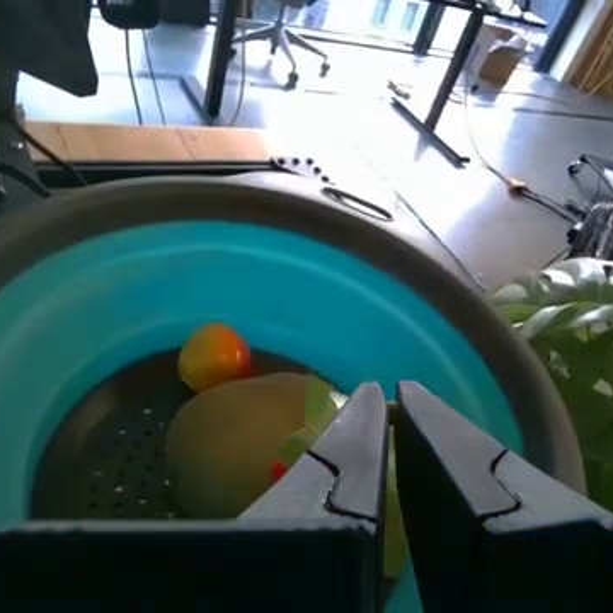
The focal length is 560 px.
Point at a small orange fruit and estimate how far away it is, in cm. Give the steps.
Location: (213, 356)
Edges: (178, 366), (248, 344)
Size in the image = √((248 - 178)² + (366 - 344)²) = 73 px
Actual size ≈ 3.0 cm
Distance = focal length · actual size / size in the image = 560 · 3.0 / 73 = 23.0 cm
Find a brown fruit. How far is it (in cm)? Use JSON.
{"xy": [247, 433], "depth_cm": 18.1}
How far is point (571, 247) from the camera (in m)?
1.778
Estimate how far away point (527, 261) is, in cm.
247.9
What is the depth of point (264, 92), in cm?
295.7
